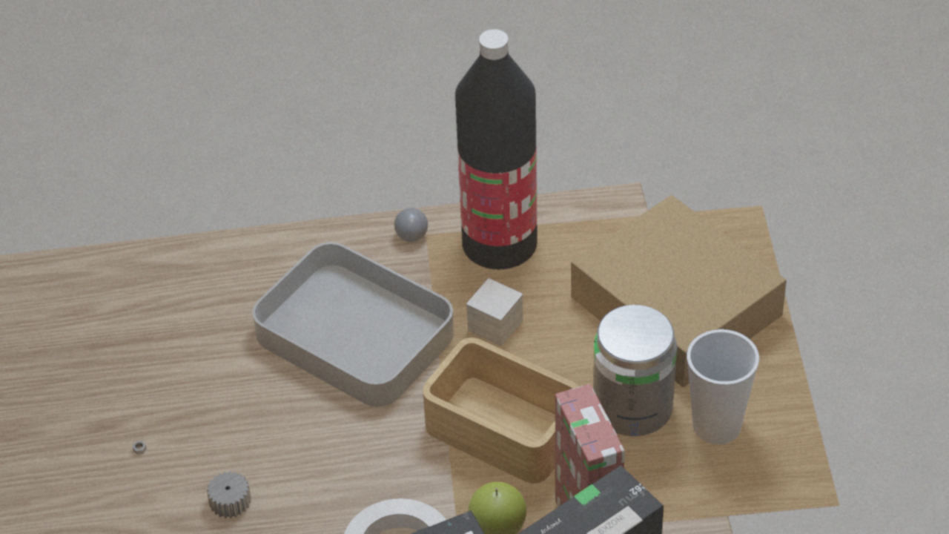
### distance from camera to the ball at column 411, row 225? Report lengths in cm.
246 cm from the camera.

### What is the distance between the camera and the box at column 583, row 443? Report lengths in cm.
Maybe 206 cm.

### Tell me which of point column 677, row 109 and the jar at column 635, row 369 sits nearer to the lens.
The jar at column 635, row 369 is the nearer one.

### Can you tell how far the block at column 494, row 312 is from the camera? Report lengths in cm.
235 cm.

### Roughly how far is the box at column 583, row 443 from the ball at column 411, row 225 in the actual scene? Report lengths in cm.
Roughly 49 cm.

